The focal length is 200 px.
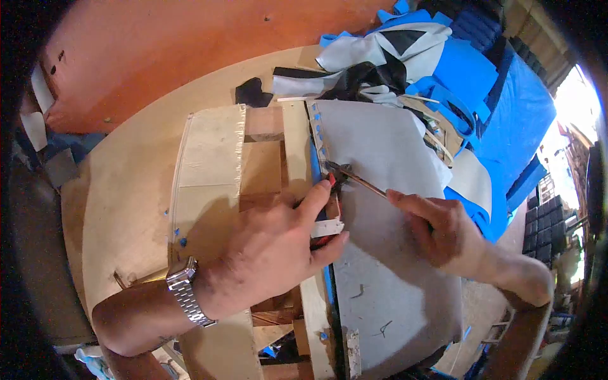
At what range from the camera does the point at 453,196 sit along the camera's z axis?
1414 mm

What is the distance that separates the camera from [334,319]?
0.549 feet

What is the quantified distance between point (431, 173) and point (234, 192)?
0.279 meters

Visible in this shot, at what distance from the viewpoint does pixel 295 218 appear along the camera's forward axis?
0.533ft

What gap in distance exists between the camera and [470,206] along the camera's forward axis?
59.24 inches

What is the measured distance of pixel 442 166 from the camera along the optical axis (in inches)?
32.81

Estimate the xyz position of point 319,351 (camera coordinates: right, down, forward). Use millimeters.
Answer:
(13, 173, 153)

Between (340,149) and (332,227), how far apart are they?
0.354ft

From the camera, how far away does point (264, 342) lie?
0.456 m

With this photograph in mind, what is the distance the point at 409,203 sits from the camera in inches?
6.91

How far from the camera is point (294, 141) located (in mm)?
249

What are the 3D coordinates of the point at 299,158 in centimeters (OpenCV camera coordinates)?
(-0.9, -3.8, 23.9)

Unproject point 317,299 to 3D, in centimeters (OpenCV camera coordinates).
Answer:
(1.1, 11.4, 17.8)

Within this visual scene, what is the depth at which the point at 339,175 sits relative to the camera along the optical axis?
22.9 cm
